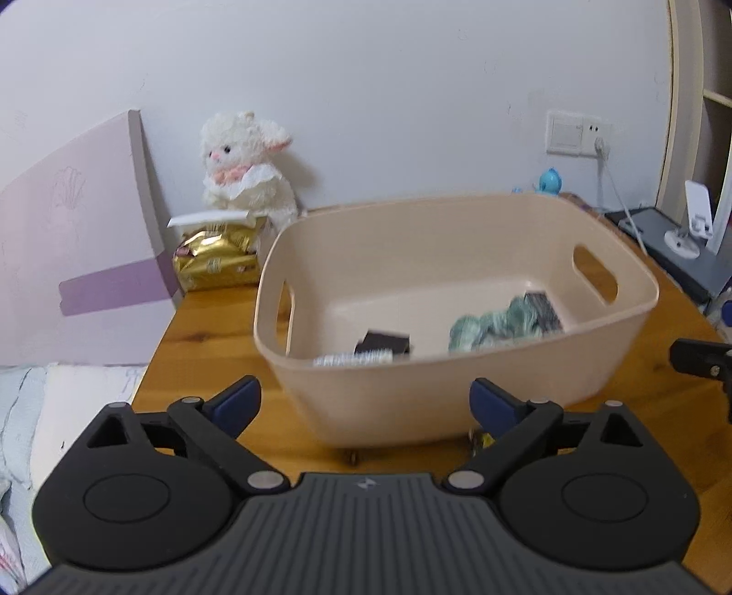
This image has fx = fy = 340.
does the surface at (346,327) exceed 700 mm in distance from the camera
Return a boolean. False
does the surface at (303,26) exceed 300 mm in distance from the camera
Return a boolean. True
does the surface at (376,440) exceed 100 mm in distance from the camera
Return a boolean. True
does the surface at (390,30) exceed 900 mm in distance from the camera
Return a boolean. False
